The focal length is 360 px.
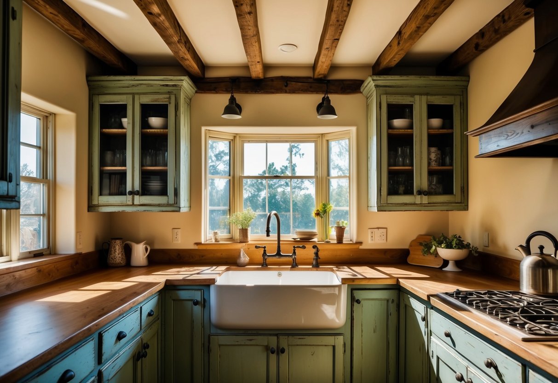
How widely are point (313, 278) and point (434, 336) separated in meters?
1.05

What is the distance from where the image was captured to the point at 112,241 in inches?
112

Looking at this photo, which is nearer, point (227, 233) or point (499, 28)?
point (499, 28)

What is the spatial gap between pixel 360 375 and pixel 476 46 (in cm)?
243

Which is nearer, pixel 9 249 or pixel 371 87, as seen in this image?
pixel 9 249

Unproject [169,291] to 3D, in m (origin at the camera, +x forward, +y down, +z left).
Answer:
(2.38, 0.67, 0.73)

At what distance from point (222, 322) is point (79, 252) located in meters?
1.18

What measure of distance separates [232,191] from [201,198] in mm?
344

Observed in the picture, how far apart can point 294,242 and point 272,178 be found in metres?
0.65

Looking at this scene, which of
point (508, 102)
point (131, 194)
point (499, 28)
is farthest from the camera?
point (131, 194)

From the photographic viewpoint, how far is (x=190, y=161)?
3061 mm

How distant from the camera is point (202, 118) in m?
3.09

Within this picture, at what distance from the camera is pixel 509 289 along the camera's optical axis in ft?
6.63

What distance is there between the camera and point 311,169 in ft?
11.0

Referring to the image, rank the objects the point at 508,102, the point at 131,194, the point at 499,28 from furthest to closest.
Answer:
the point at 131,194 → the point at 499,28 → the point at 508,102

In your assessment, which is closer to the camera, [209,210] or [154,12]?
[154,12]

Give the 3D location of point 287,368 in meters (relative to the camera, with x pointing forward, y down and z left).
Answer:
(2.37, 1.18, -0.06)

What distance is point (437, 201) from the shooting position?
9.09 feet

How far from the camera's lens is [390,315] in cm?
243

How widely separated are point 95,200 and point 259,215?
4.49ft

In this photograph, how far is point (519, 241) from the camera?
225 cm

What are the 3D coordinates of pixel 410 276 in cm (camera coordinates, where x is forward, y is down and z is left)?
(249, 60, -92)

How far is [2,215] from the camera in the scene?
6.70 ft
